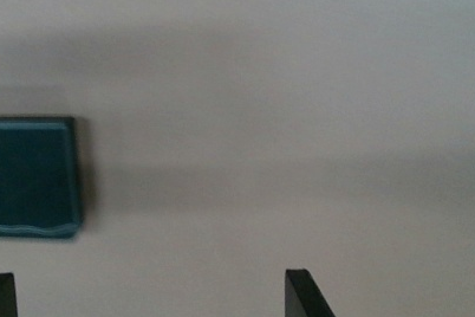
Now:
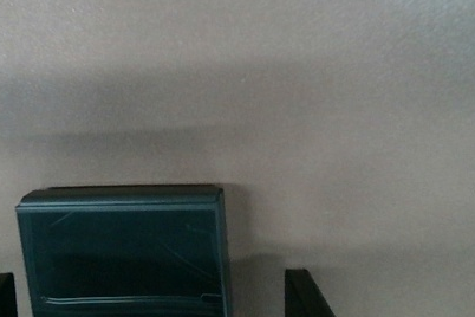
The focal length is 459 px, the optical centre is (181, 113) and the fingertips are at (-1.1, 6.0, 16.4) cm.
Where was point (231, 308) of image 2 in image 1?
[79, 187]
